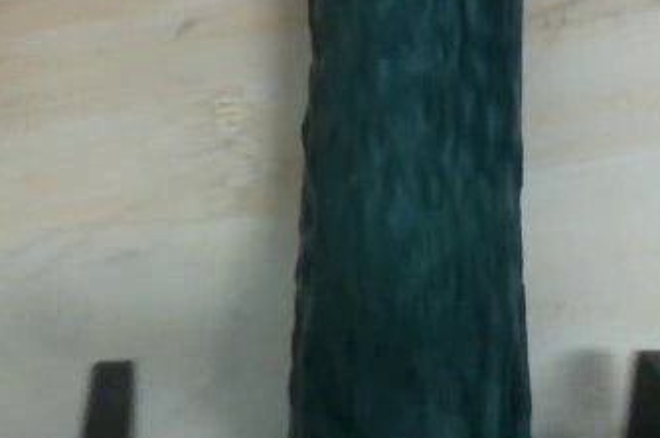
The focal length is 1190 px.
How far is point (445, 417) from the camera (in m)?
0.169
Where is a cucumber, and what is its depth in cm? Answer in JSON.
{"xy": [410, 381], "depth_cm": 17.0}
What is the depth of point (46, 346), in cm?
21.6
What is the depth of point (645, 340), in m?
0.202
